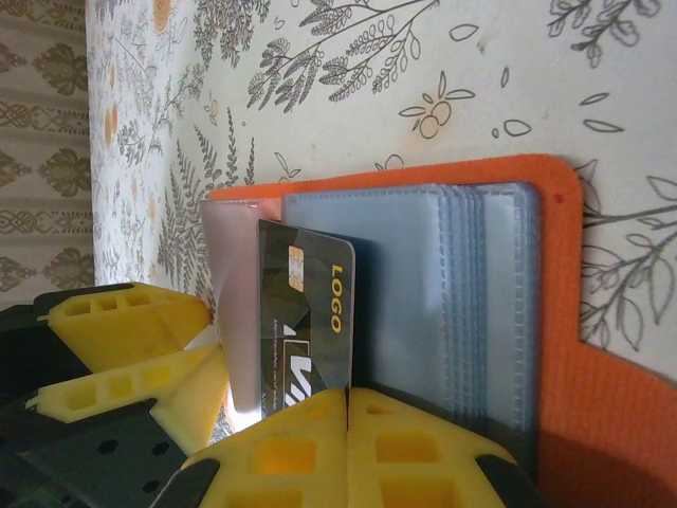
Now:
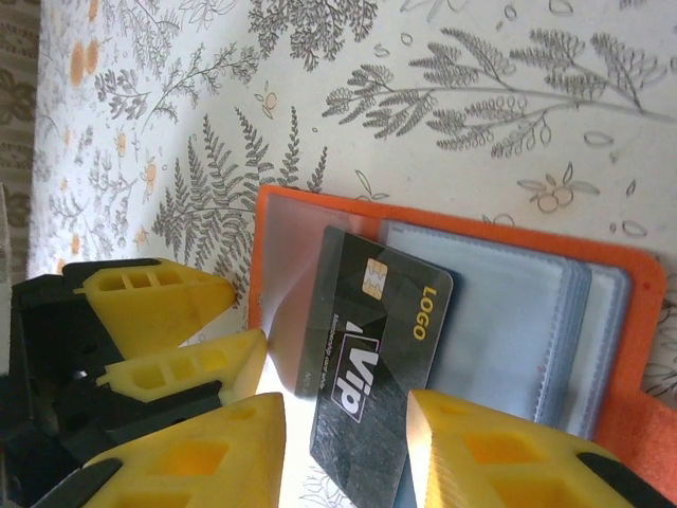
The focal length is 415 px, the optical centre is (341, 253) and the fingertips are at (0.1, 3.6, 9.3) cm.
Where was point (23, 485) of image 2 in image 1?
out of view
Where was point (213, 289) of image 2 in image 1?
[183, 307]
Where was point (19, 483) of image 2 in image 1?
out of view
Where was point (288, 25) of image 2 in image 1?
[217, 31]
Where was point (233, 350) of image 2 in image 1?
[181, 366]
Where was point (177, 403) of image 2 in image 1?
[101, 423]
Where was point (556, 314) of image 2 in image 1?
[442, 257]
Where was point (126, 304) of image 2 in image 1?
[91, 327]
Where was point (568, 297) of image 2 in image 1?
[452, 233]
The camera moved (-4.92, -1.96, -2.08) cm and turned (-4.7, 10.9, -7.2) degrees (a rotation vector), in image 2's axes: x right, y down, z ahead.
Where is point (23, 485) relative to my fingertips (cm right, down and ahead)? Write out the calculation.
Match in image 1: out of view, so can't triangulate
Depth by eye ~ 12.0 cm
Right of the camera = (x - centre x) * depth / focal length = (23 - 341) * 12.0 / 415 = -9.2 cm
Down from the camera = (y - centre y) * depth / focal length = (485 - 253) * 12.0 / 415 = 6.7 cm
From the fingertips = (right, down, depth) - fingertips = (-9.2, 6.7, 12.0) - (0.1, 3.6, 9.3) = (-9.3, 3.1, 2.7) cm
Is that point where the fingertips would close? no
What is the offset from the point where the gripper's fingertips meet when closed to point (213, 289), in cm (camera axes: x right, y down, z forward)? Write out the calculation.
Match in image 1: (183, 307)
Lens distortion: small
Without the rotation = (183, 307) rotated by (4.7, -10.9, 7.2) degrees = (82, 249)
Shift in x = 82 - 213 = -131 px
Pixels from centre = 82 - 341 = -259 px
Depth = (focal length * move right - pixels from centre * move ahead) / shift = (415 * (-4.92) - (-259) * (-2.08)) / (-131) = (-2041.8 - 538.72) / (-131) = -2580.52 / (-131) = 19.7 cm
Right of the camera = (x - centre x) * depth / focal length = (213 - 341) * 19.7 / 415 = -6.1 cm
Down from the camera = (y - centre y) * depth / focal length = (289 - 253) * 19.7 / 415 = 1.7 cm
From the fingertips = (right, down, depth) - fingertips = (-6.1, 1.7, 19.7) - (0.1, 3.6, 9.3) = (-6.2, -1.9, 10.4) cm
Is that point where the fingertips would close? no
